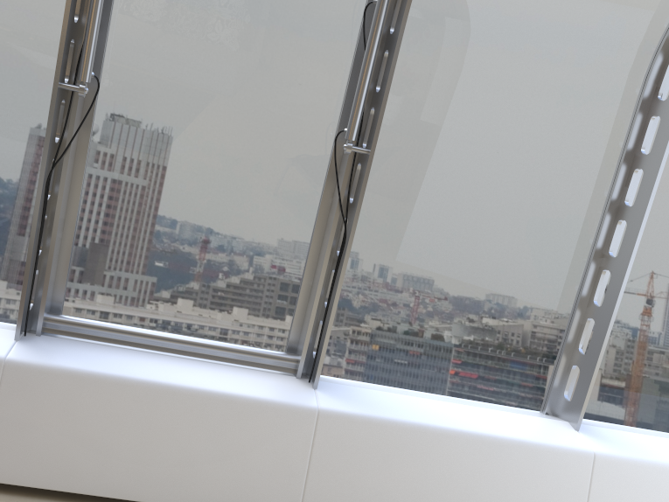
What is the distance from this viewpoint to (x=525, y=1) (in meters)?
4.04

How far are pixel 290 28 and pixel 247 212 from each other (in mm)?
991

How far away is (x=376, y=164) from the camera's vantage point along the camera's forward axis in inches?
166

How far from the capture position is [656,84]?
14.0 feet

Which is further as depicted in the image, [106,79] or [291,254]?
[291,254]

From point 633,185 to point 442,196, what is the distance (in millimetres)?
1096

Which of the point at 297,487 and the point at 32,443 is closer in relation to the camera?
the point at 32,443

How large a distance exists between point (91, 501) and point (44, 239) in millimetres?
1342

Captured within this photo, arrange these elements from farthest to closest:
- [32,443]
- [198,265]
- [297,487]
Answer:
1. [198,265]
2. [297,487]
3. [32,443]

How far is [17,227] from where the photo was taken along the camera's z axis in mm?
4035

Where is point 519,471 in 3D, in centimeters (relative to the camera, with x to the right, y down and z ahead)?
(98, 117, 415)

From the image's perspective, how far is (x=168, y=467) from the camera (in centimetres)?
380

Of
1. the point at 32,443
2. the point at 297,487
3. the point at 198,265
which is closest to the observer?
the point at 32,443

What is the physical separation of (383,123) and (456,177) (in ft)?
1.69

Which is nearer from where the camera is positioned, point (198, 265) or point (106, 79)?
point (106, 79)

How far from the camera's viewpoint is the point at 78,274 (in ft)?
13.6

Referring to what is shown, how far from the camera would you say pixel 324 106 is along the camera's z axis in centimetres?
409

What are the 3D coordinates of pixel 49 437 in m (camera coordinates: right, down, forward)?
(-1.36, 0.89, 3.70)

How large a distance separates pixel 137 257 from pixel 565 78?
252 cm

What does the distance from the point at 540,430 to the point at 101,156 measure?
280cm

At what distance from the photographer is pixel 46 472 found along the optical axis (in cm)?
369

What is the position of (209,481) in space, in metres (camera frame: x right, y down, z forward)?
(-0.62, 1.14, 3.84)

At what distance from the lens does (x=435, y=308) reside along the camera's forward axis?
4.47 metres
